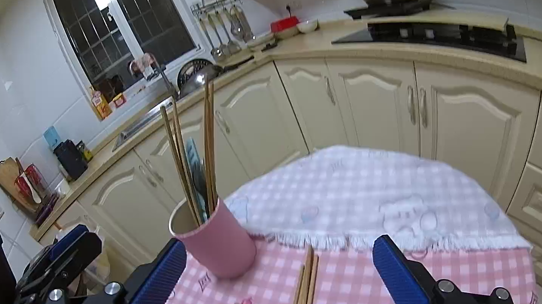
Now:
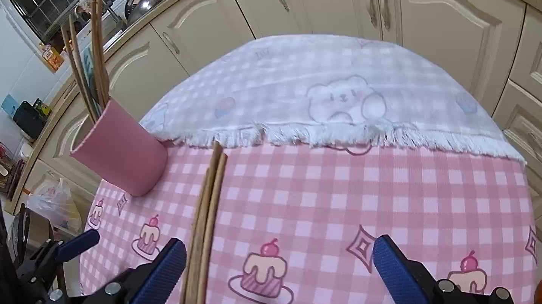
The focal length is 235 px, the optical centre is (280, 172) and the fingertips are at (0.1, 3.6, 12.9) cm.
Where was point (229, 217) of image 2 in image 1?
out of view
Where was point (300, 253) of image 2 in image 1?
out of view
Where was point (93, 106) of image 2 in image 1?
[194, 198]
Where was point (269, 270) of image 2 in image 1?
out of view
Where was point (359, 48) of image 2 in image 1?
[415, 168]
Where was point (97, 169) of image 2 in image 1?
[197, 255]
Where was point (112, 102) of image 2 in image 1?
[220, 203]
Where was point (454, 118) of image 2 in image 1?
[482, 224]
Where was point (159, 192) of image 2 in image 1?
[252, 279]
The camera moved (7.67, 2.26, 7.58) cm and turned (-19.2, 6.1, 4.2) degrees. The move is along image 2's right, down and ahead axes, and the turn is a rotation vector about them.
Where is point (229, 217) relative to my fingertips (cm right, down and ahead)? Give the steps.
Same point in image 1: out of view, so can't triangulate
Depth ≈ 20.2 cm
Right of the camera ≈ -4.6 cm
Down from the camera ≈ 4.0 cm
Offset = (right, down, depth) - fingertips = (-4.6, 4.0, 20.2) - (0.1, 3.6, 12.9) = (-4.7, 0.4, 7.3) cm
Between the fingers? no
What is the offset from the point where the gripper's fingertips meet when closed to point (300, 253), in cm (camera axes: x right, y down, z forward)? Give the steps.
Same point in image 1: out of view, so can't triangulate
Depth ≈ 16.6 cm
Right of the camera ≈ 1.5 cm
Down from the camera ≈ 6.0 cm
Offset = (right, down, depth) - fingertips = (1.5, 6.0, 16.6) - (0.1, 3.6, 12.9) = (1.4, 2.4, 3.7) cm
Between the fingers? no
